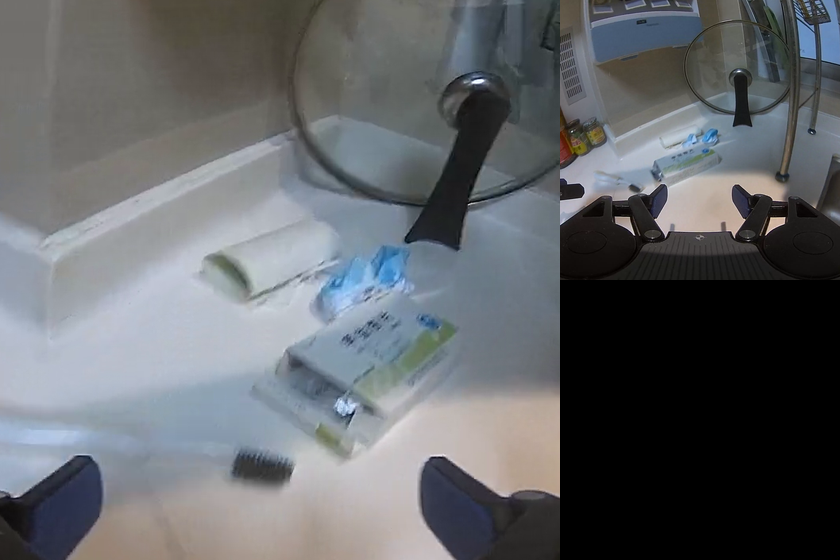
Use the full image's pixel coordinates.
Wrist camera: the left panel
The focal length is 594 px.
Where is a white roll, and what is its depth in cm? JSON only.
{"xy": [274, 259], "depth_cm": 41.8}
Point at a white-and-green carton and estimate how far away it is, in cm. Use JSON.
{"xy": [361, 367], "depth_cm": 33.1}
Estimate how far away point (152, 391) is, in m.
0.32
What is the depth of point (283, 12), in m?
0.44
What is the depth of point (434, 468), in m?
0.13
